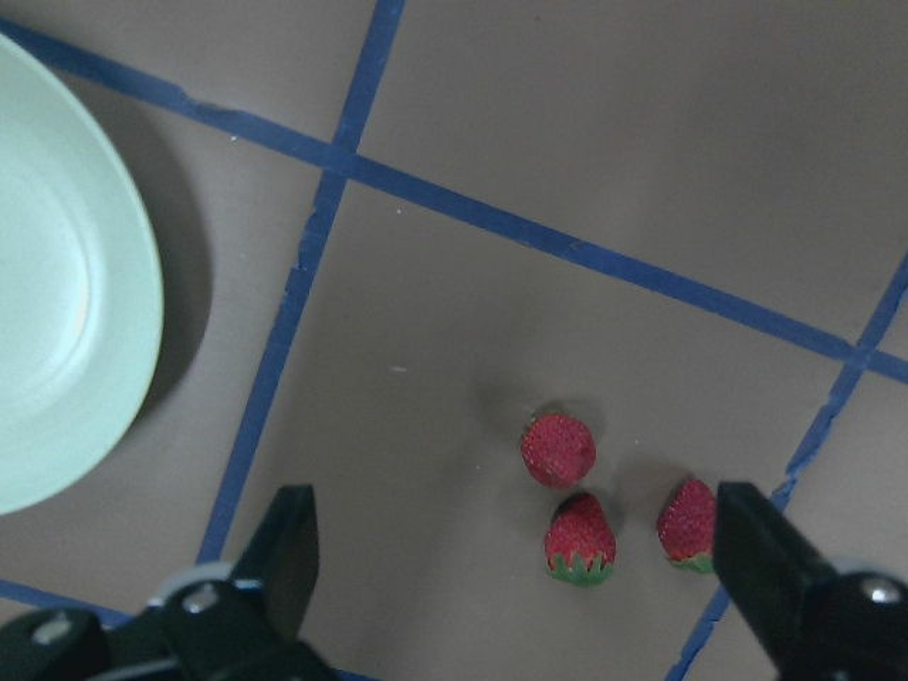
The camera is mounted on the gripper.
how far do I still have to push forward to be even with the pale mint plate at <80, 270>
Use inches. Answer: Approx. 4.3 inches.
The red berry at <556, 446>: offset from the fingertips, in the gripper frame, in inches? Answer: Move the gripper 0.9 inches right, 1.1 inches down and 4.2 inches forward.
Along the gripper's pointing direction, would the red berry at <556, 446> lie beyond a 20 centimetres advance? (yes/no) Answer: no
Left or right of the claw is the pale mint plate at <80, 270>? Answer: Going by the photo, left.
